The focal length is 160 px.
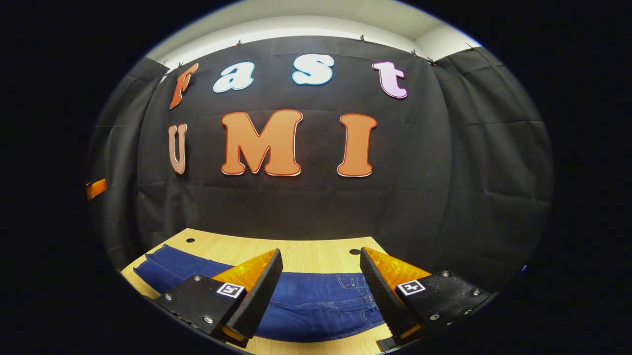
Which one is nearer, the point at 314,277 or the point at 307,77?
the point at 314,277

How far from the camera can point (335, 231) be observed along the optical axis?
0.690 meters

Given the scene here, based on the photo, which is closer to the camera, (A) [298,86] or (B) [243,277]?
(B) [243,277]

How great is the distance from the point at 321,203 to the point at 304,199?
0.231 feet

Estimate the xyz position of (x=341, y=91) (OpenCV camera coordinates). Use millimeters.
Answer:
(110, -456, 601)

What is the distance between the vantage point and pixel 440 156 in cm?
59.9

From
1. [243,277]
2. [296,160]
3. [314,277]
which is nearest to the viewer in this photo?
[243,277]

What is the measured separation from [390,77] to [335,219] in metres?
0.892

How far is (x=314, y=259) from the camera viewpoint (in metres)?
0.554

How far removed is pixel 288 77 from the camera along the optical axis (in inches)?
23.44

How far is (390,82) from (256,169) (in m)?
0.823

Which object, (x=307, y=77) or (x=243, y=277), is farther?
(x=307, y=77)

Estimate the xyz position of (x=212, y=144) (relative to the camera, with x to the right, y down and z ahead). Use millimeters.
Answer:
(-460, -183, 569)

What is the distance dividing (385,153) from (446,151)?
0.359 m

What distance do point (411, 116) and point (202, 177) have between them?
1.039 metres

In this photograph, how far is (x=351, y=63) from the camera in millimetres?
599

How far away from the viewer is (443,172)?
23.69 inches

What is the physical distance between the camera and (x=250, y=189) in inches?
23.85

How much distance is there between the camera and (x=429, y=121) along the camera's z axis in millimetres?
598

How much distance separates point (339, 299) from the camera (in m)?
0.323

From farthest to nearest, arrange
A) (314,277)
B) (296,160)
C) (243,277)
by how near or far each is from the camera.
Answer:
(296,160), (314,277), (243,277)

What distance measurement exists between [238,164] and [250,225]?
30.6 cm

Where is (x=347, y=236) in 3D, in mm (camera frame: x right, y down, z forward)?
(149, 304, 713)
